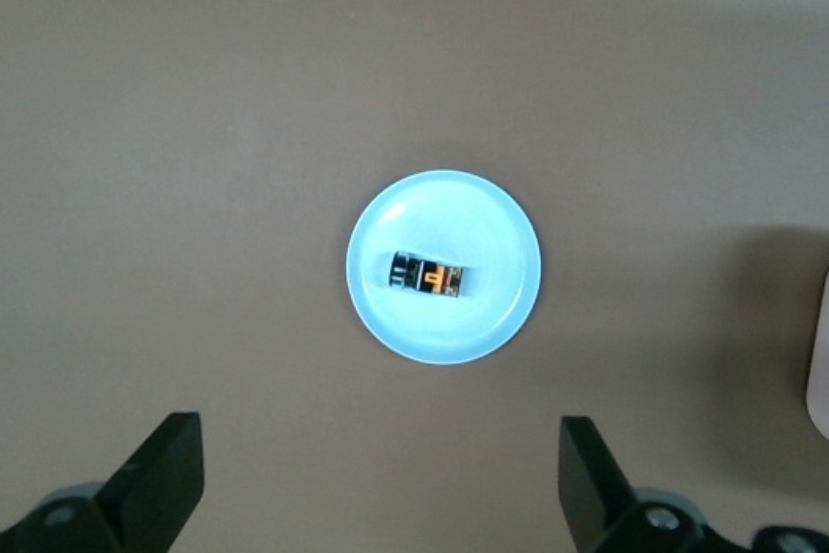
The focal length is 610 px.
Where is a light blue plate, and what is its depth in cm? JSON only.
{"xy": [447, 216], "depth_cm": 59.7}
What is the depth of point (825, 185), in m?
0.584
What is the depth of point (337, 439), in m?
0.605
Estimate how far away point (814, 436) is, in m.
0.582
